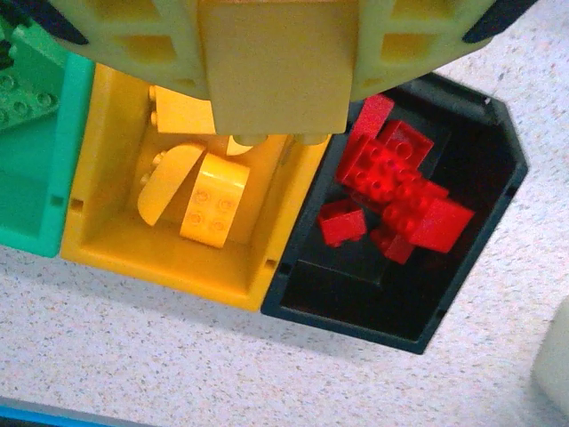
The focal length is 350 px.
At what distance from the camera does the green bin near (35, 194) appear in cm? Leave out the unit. 22.9
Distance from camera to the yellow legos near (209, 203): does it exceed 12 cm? Yes
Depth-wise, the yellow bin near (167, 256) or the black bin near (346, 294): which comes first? yellow bin
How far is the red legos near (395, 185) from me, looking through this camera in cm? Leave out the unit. 23.4
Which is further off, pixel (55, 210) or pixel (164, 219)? pixel (164, 219)
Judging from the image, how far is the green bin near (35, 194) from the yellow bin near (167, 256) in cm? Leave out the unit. 10.0
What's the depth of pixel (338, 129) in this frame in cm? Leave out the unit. 8.1
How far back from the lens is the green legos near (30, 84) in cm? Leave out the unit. 21.6
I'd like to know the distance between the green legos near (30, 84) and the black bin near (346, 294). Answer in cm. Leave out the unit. 25.6
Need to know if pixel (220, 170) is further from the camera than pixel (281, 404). No
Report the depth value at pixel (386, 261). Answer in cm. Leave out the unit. 29.9
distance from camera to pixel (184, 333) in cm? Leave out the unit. 30.9
